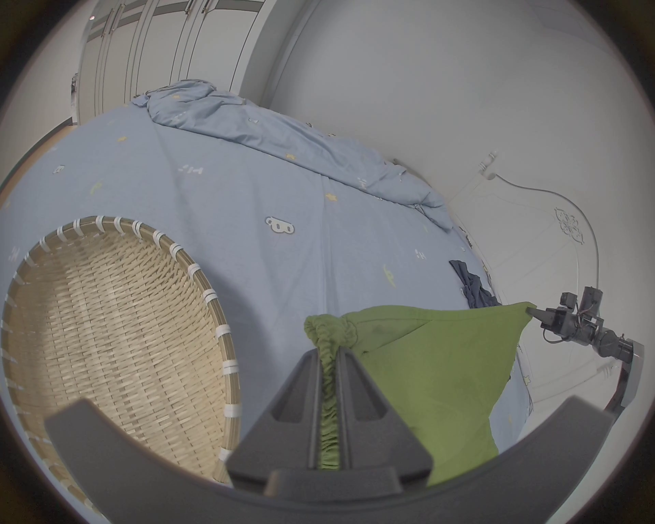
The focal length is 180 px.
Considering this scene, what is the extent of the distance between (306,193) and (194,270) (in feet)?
1.047

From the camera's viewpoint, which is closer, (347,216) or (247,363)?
(247,363)

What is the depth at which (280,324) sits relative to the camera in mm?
200

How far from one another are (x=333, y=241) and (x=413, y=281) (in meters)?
0.214

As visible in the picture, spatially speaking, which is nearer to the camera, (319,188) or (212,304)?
(212,304)

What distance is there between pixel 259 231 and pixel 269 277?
8.3 centimetres

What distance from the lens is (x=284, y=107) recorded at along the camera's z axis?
104.8 cm

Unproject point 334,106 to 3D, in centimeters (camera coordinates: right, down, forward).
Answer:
(5.2, -115.8, 106.0)

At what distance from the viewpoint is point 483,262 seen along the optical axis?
832 mm

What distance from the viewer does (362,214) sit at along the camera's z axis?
1.476 feet

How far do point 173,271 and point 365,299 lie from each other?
264 mm

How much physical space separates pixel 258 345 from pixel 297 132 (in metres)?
0.585

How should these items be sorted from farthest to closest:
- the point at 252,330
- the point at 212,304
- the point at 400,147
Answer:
1. the point at 400,147
2. the point at 252,330
3. the point at 212,304

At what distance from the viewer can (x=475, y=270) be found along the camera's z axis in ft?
2.353

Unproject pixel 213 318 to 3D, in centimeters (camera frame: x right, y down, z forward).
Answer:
(-8.1, 4.0, 10.9)

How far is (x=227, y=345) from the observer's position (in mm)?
101

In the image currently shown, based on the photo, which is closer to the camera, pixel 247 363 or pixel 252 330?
pixel 247 363

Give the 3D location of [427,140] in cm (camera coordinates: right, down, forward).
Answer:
(87.0, -106.4, 122.9)

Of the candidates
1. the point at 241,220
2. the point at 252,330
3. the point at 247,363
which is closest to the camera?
the point at 247,363

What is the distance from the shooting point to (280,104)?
1.030 metres

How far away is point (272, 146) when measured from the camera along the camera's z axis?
430mm

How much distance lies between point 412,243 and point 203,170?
0.560 meters

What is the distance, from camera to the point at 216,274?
7.67 inches
